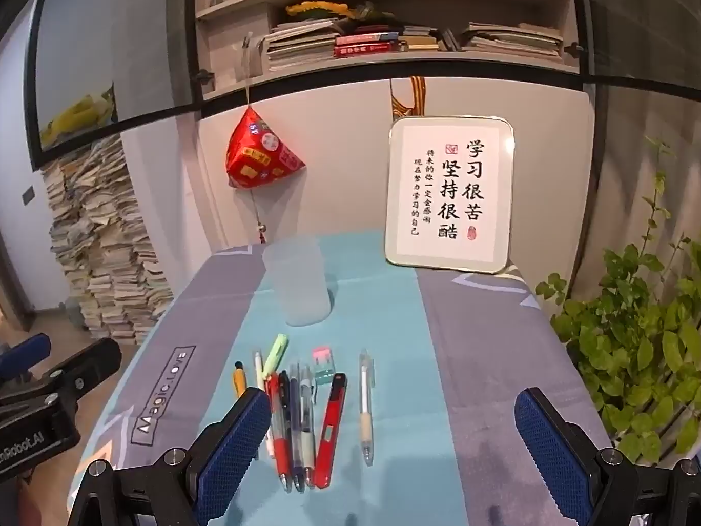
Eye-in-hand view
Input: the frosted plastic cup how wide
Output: 6.5 cm
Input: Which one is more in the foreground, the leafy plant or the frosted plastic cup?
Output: the frosted plastic cup
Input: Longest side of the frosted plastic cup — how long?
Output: 11.3 cm
